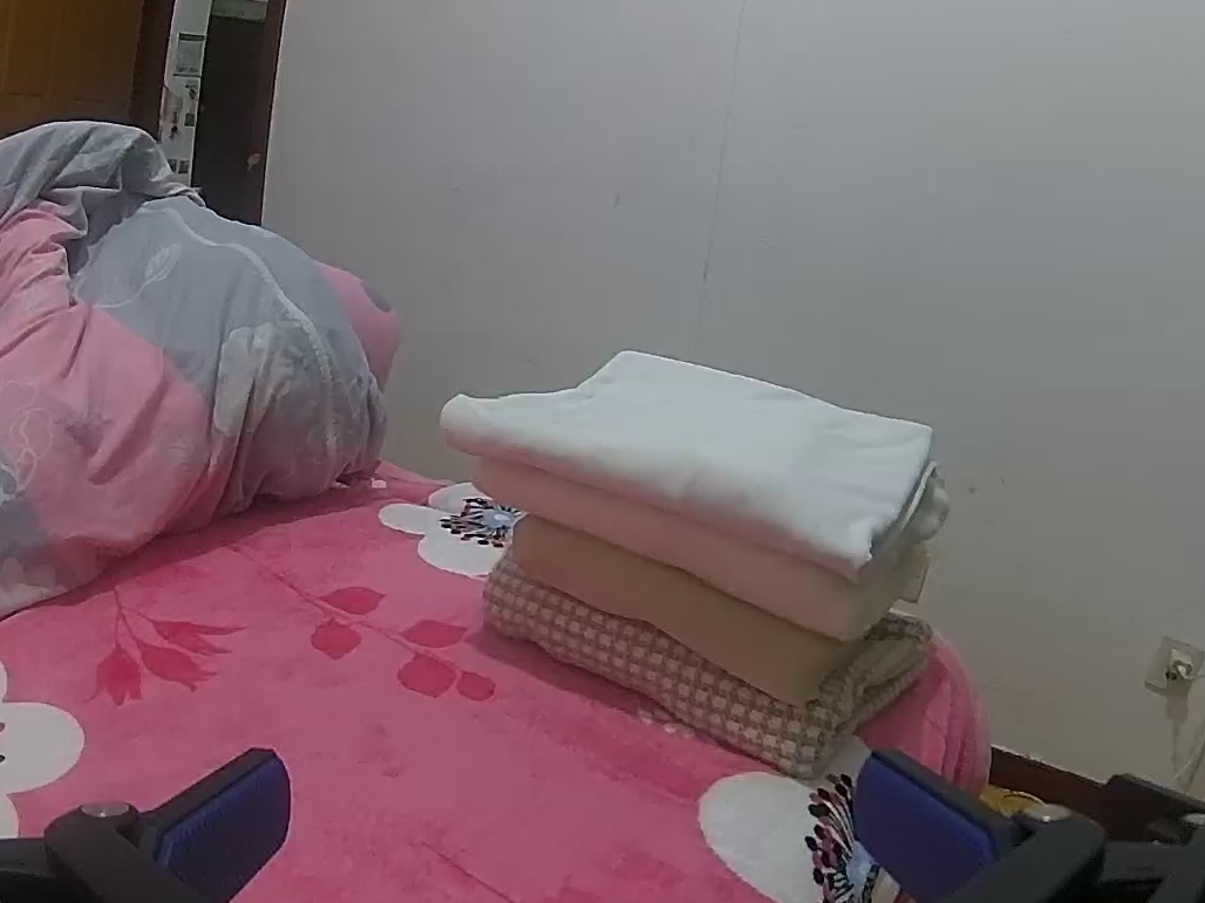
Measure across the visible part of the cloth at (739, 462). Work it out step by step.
Real size: about 28.0 cm
Endpoints: (501, 397), (913, 510)
Size in the image = sqrt((913 - 501)^2 + (510 - 397)^2) = 427 px
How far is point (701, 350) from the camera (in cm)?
137.5
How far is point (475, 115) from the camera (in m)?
1.441
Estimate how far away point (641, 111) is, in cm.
129.9
